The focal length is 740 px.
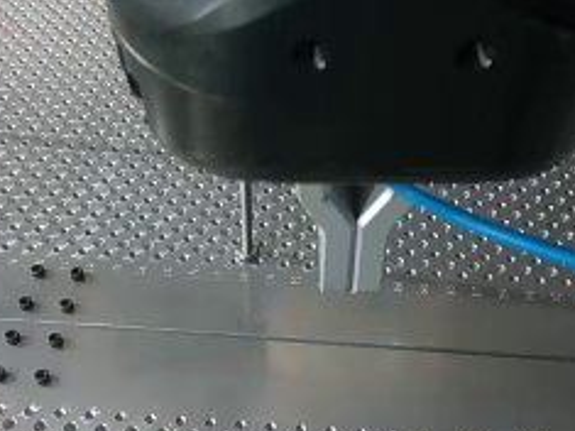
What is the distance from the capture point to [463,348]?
53.6cm

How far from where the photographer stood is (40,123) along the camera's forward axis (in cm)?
69.6

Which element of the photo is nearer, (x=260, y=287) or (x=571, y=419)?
(x=571, y=419)

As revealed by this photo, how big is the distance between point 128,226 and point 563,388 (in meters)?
0.355

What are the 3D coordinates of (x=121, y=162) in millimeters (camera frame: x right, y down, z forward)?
(-148, -47, 662)

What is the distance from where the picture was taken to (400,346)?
1.760ft

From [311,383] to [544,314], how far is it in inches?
7.34

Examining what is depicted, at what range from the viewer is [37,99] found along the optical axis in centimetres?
72.0

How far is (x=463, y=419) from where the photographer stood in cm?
49.7

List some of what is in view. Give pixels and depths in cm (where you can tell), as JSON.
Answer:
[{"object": "blue cable", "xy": [502, 233]}, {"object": "thin post", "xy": [245, 221], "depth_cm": 56.3}]

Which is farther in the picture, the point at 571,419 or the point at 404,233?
the point at 404,233

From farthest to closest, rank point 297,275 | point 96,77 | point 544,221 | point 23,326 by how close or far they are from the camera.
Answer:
1. point 96,77
2. point 544,221
3. point 297,275
4. point 23,326

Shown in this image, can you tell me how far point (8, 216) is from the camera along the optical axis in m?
0.615

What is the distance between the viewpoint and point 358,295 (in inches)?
22.34

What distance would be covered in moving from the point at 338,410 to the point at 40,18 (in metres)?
0.555

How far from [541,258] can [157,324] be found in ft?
1.003

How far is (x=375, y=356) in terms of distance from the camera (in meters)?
0.530

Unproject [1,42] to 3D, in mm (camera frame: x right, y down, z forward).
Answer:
(-297, -179, 781)
